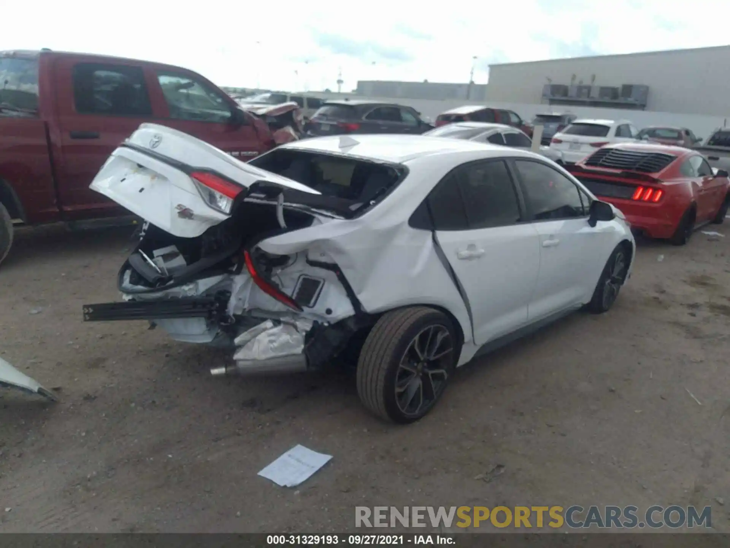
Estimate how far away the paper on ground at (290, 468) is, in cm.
316.8
